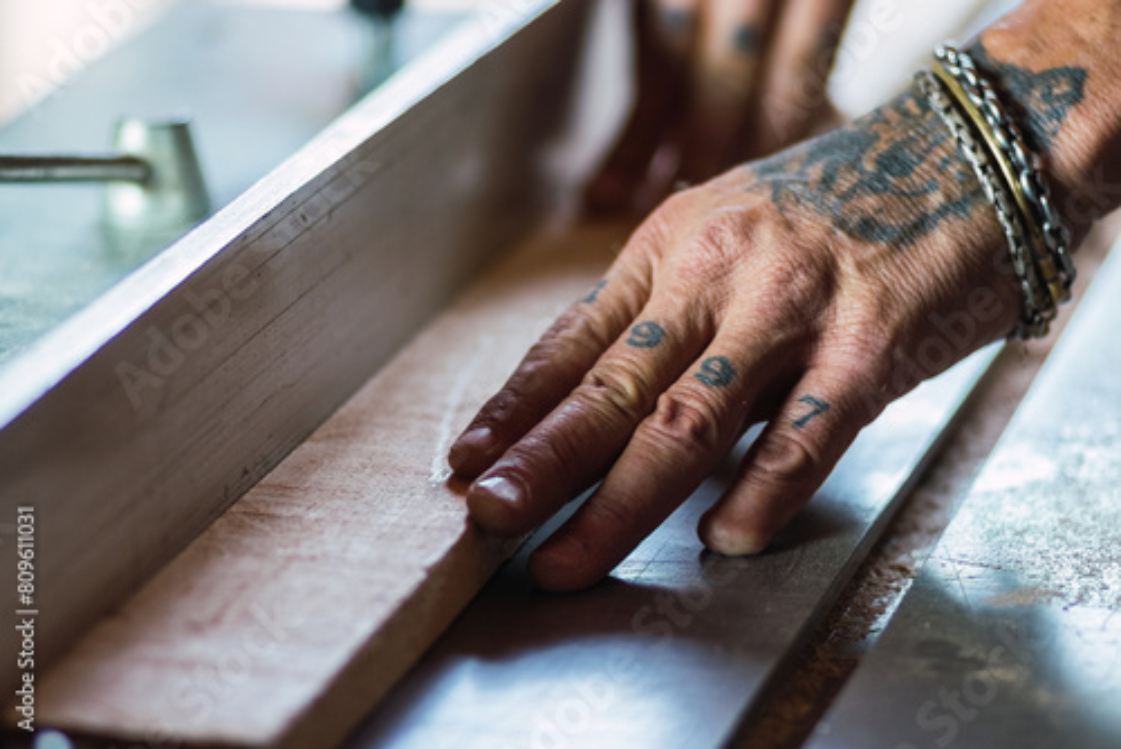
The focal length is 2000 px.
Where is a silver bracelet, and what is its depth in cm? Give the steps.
Position in the image: (998, 200)
Edge pixels: (927, 70), (1045, 333)
Apparent size = √((1045 − 927)² + (333 − 70)²) = 288 px
Actual size ≈ 7.0 cm
Depth = focal length × actual size ÷ apparent size = 2000 × 7.0 ÷ 288 = 48.6 cm
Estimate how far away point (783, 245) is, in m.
0.473
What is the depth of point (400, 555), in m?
0.419
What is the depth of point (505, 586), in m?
0.437
